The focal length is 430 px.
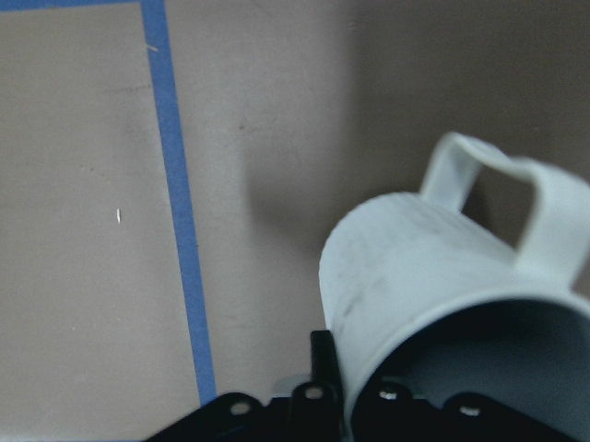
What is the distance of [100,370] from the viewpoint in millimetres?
242

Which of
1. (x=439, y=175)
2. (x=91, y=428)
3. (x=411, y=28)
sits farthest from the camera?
(x=91, y=428)

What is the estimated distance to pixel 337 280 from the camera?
0.556 ft

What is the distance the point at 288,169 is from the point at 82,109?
0.095 m

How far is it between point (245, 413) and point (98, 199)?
0.474 feet

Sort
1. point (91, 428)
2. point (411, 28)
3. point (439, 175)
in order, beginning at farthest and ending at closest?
point (91, 428) > point (439, 175) > point (411, 28)

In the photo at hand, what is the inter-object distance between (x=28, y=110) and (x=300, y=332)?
0.168 metres

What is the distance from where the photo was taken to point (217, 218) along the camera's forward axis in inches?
8.23

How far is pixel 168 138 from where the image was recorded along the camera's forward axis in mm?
195

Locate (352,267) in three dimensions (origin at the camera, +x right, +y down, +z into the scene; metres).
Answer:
(0.019, 0.018, 0.166)

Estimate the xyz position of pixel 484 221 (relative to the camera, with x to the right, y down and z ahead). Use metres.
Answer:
(0.088, 0.001, 0.209)

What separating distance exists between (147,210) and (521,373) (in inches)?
7.10

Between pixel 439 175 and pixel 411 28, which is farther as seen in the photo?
pixel 439 175

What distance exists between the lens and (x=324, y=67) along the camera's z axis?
184mm

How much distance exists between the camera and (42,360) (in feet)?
0.786

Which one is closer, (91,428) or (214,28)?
(214,28)

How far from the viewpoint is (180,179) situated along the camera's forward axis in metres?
0.202

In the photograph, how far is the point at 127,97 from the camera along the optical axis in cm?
18.8

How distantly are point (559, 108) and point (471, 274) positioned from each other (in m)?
0.102

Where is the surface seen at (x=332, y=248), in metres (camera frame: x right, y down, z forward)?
(0.013, 0.013, 0.196)

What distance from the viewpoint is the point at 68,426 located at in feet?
0.844

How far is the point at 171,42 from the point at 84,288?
0.432ft

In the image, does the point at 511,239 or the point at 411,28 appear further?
the point at 511,239
